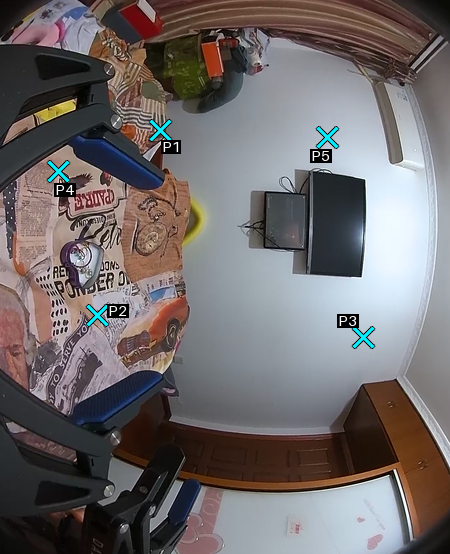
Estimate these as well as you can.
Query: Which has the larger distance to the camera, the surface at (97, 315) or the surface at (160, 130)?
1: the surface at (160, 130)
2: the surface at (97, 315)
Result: 1
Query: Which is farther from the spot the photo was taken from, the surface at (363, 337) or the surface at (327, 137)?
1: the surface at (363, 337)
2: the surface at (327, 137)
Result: 1
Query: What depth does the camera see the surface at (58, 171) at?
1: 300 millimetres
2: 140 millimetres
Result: 1
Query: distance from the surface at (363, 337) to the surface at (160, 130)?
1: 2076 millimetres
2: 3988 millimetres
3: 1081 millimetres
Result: 1
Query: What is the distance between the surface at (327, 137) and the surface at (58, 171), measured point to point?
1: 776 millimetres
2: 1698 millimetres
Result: 2
